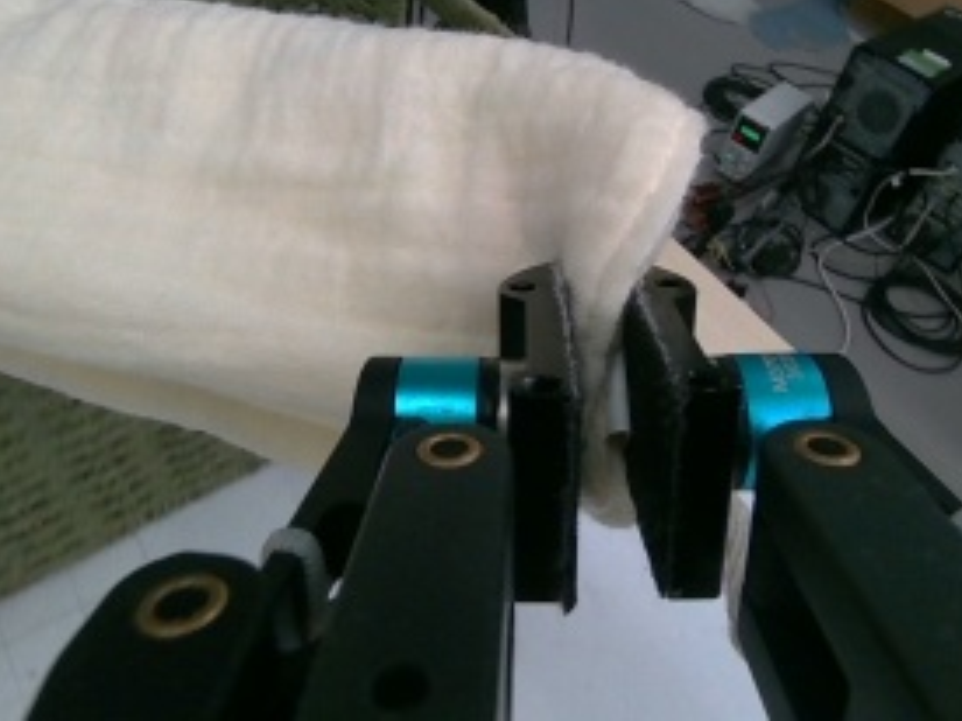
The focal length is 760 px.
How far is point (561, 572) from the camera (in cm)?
8.3
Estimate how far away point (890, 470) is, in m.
0.067
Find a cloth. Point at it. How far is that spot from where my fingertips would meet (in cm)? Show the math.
Where the fingertips would meet: at (570, 358), depth ≈ 11.2 cm
Cloth: at (169, 201), depth ≈ 14.0 cm
Ahead = object depth − fingertip depth = 14.0 − 11.2 = 2.8 cm
Right of the fingertips ≈ -7.2 cm
Down from the fingertips ≈ -2.7 cm
Straight-line distance = √(ahead² + right² + down²) = √(2.8² + (-7.2)² + (-2.7)²) = 8.2 cm
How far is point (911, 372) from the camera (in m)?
1.351
